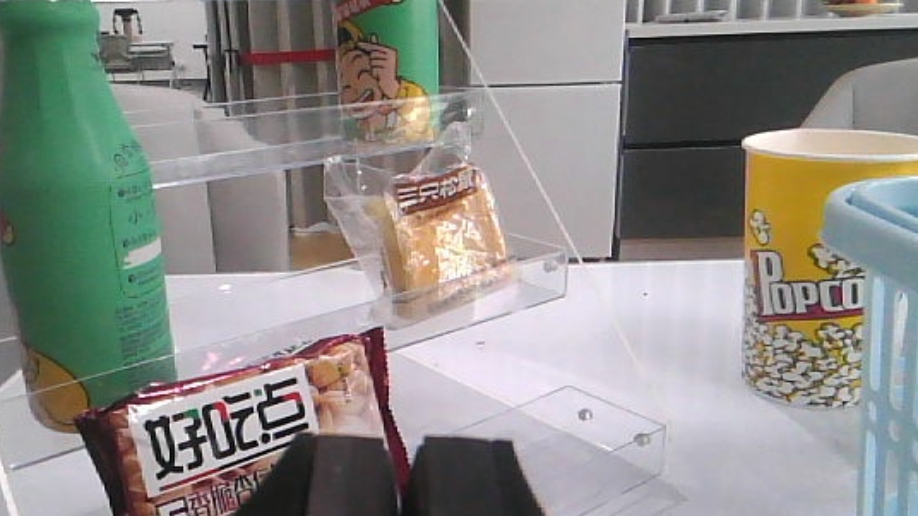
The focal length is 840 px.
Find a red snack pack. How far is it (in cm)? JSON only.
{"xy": [184, 450], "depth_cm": 34.3}
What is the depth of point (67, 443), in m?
0.36
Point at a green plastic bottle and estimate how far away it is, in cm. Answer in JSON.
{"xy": [69, 175], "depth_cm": 34.0}
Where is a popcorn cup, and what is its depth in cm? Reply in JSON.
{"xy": [804, 292], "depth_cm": 55.8}
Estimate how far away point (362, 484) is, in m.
0.10
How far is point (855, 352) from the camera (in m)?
0.56
